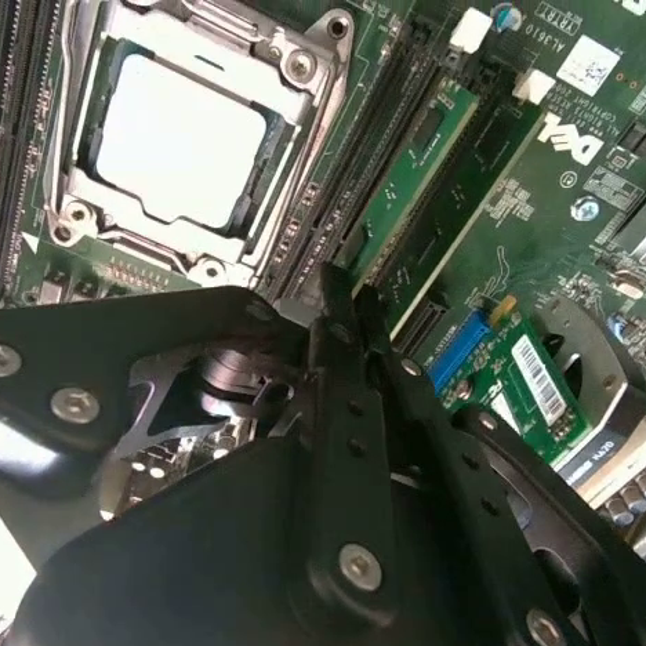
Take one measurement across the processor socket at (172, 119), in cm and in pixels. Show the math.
True size ≈ 7.1 cm
Endpoints: (77, 93), (314, 159)
Apparent size = √((314 - 77)² + (159 - 93)²) = 246 px
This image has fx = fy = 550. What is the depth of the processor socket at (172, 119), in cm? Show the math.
Distance from the camera = focal length × true size / apparent size = 550 × 7.1 / 246 = 15.9 cm
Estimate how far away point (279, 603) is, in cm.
6.3
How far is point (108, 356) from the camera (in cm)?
8.4
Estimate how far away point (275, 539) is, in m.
0.07
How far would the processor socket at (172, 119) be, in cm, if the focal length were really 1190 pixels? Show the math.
Distance from the camera = focal length × true size / apparent size = 1190 × 7.1 / 246 = 34.3 cm
